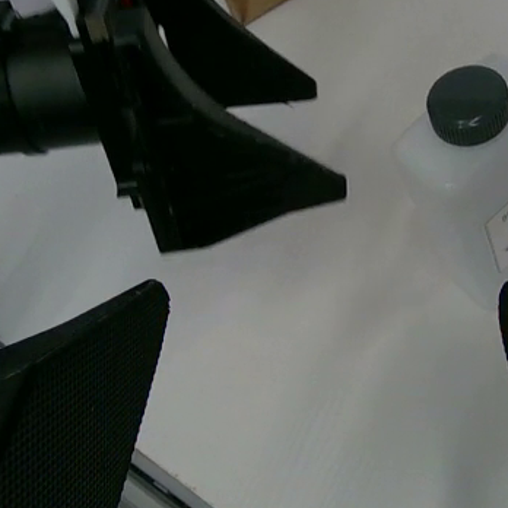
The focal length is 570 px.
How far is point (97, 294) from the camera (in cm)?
50.9
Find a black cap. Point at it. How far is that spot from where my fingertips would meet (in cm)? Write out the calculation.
Where the fingertips would meet: at (333, 291), depth ≈ 14.9 cm
Black cap: at (469, 99), depth ≈ 24.4 cm
Forward = object depth - fingertip depth = 24.4 - 14.9 = 9.5 cm
Right of the fingertips ≈ 5.7 cm
Down from the fingertips ≈ -7.1 cm
Total distance = sqrt(forward^2 + right^2 + down^2) = sqrt(9.5^2 + 5.7^2 + (-7.1)^2) = 13.2 cm
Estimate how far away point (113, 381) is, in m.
0.115
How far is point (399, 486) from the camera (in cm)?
34.8
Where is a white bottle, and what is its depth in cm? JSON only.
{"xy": [479, 158], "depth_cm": 24.9}
